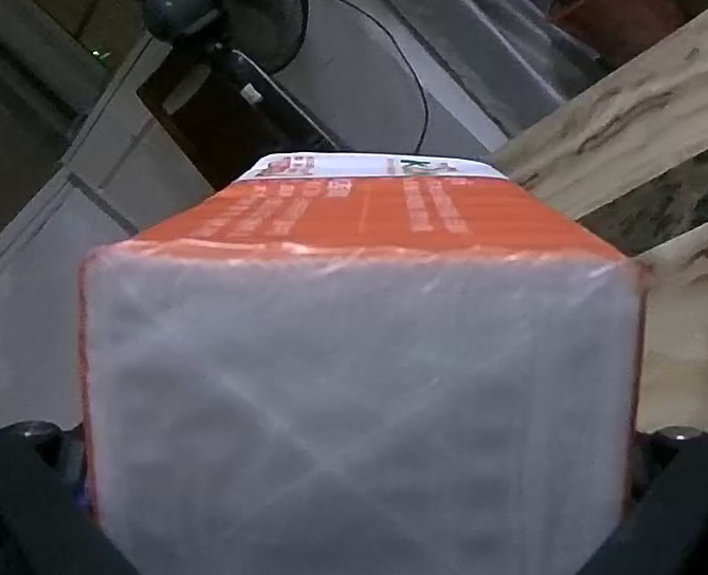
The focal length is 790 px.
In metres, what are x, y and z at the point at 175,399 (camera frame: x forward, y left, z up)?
(0.081, 0.019, -0.012)

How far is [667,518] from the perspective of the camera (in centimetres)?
7.4

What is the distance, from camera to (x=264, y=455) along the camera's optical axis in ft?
0.269

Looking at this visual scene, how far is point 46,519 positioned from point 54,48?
3.352 m

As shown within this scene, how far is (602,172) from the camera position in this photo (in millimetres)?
805

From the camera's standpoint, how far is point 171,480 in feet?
0.271

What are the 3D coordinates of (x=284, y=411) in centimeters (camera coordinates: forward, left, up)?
(8.1, 0.7, -1.3)

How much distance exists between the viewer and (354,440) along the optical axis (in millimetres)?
81

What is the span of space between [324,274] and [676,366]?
0.491 m

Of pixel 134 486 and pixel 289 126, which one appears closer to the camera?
pixel 134 486

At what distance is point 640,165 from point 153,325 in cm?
74.4

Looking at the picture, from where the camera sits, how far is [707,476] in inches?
3.12

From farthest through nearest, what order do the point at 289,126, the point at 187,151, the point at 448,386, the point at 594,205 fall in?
1. the point at 187,151
2. the point at 289,126
3. the point at 594,205
4. the point at 448,386

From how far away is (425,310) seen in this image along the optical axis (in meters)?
0.079

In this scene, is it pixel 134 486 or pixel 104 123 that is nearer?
pixel 134 486

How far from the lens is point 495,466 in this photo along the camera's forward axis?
0.267ft

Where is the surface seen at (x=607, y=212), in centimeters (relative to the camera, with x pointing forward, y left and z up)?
(73.9, -24.6, 7.0)

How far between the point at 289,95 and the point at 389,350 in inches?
62.82

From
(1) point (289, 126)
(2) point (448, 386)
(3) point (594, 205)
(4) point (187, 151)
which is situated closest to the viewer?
(2) point (448, 386)

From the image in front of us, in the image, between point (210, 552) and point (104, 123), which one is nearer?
point (210, 552)

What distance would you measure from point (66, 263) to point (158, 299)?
9.285ft

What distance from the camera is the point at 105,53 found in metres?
3.021
